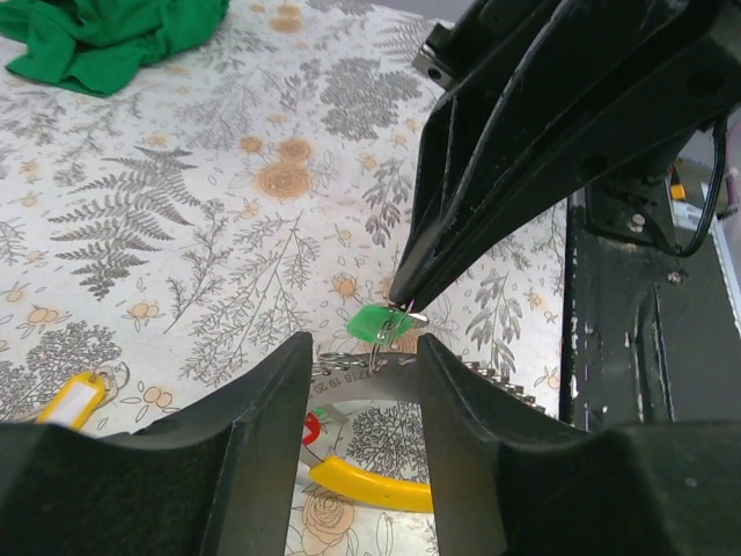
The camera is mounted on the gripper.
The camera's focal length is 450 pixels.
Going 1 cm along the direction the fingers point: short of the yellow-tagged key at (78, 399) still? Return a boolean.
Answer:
True
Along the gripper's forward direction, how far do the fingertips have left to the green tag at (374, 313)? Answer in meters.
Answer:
0.026 m.
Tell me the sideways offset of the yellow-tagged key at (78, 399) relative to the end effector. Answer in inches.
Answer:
Left 6.2 in.
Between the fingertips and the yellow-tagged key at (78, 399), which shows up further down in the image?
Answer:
The yellow-tagged key at (78, 399).
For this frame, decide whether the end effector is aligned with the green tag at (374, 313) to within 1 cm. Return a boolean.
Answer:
False
